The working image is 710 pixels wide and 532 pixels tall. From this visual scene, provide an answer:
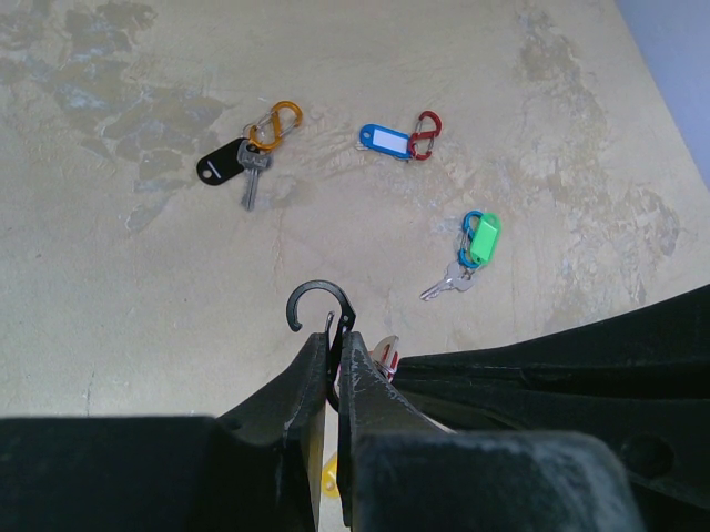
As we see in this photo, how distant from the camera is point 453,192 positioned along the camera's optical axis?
0.375m

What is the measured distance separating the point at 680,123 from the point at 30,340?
661 mm

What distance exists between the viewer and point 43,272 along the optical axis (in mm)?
262

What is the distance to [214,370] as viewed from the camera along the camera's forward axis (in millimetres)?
285

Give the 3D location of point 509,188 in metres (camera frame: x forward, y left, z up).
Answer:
(0.397, -0.137, 0.074)

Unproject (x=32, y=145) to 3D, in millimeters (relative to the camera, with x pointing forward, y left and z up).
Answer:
(273, 210, 79)

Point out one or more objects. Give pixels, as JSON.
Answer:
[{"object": "black clip", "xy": [315, 294]}, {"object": "red-headed key", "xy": [385, 353]}]

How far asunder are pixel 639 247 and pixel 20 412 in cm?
53.1

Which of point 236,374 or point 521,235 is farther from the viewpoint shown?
point 521,235

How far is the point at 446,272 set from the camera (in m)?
0.358

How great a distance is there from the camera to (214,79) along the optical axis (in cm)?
32.2

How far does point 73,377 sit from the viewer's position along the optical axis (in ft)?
0.845

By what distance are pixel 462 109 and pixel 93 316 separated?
340mm

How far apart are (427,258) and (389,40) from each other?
20.0cm

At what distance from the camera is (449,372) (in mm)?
130

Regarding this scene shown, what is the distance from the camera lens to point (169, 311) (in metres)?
0.282

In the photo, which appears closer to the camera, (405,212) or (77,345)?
(77,345)

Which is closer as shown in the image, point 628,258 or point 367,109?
point 367,109
